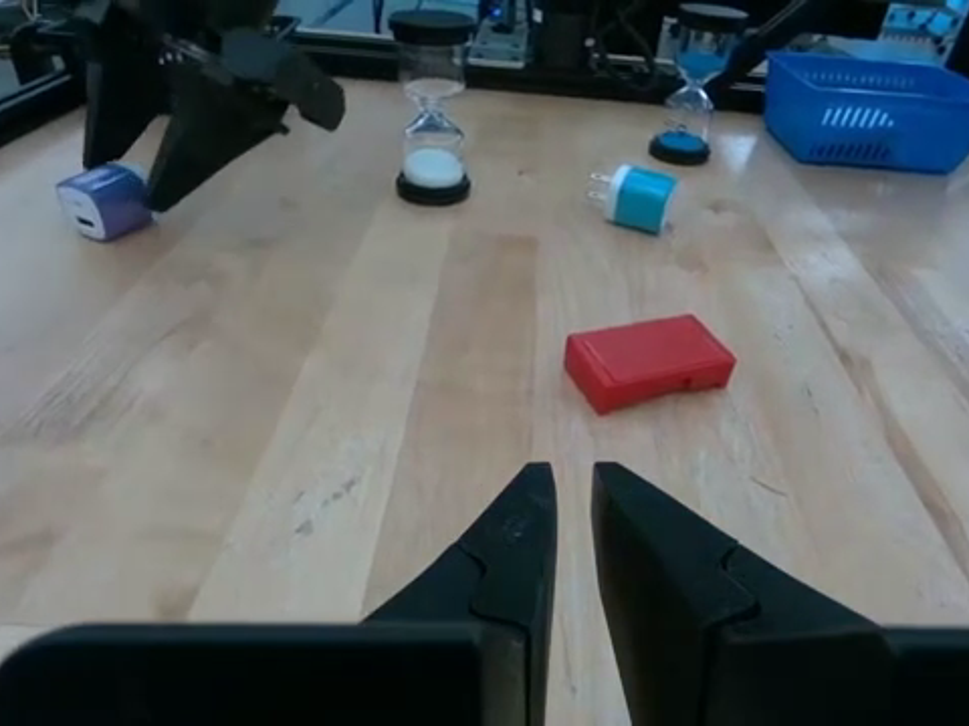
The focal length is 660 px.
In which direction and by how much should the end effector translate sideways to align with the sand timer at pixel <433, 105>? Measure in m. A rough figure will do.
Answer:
To be in line with the sand timer at pixel <433, 105>, the fingertips should slide 0.05 meters to the left.
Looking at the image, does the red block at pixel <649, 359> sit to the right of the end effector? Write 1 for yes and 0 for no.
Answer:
1
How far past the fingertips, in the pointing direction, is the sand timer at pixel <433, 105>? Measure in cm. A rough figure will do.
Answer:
Measured along the approach axis, the fingertips are short of the sand timer at pixel <433, 105> by 31 centimeters.
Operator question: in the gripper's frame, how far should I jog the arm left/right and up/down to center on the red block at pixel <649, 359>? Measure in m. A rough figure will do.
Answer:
Aligning the claw with the red block at pixel <649, 359> in the gripper's frame takes 0.05 meters to the right and 0.03 meters down.
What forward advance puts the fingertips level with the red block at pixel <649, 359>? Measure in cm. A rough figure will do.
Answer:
Counting only the direction the gripper points, the red block at pixel <649, 359> is ahead of the jaw tips by 15 centimeters.
